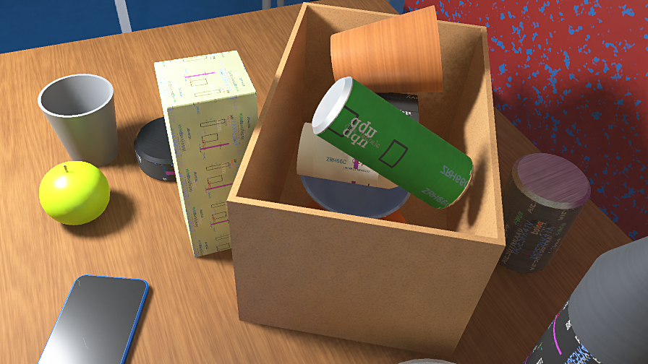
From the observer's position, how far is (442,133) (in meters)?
0.696

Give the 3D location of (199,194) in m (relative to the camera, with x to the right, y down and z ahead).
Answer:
(-0.114, 0.012, 0.503)

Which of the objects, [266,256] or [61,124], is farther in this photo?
[61,124]

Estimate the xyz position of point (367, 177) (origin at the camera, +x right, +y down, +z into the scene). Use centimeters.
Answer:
(3.9, -0.4, 49.8)

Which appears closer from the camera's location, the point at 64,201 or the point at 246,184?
the point at 246,184

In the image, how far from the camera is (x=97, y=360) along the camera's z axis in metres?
0.475

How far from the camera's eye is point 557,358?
38.4cm

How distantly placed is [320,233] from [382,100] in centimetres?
11.7

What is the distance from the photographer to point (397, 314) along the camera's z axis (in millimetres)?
468

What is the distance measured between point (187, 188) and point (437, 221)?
28.1 cm

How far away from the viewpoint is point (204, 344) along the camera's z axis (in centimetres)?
49.9

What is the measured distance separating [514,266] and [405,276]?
0.195 m

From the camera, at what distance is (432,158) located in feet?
1.430

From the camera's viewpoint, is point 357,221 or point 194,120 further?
point 194,120

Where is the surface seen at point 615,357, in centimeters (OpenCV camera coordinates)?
(17.9, 10.8, 33.6)

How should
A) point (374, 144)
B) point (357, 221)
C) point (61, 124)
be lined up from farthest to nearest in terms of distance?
point (61, 124) → point (374, 144) → point (357, 221)

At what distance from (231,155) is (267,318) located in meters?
0.154

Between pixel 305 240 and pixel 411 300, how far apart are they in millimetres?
105

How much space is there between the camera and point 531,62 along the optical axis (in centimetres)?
78.7

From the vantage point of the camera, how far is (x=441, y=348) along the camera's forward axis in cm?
49.6

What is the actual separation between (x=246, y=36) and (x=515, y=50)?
409 mm

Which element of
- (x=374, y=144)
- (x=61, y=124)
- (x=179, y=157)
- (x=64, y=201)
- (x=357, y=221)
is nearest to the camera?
(x=357, y=221)

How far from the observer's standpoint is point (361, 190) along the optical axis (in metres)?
0.566
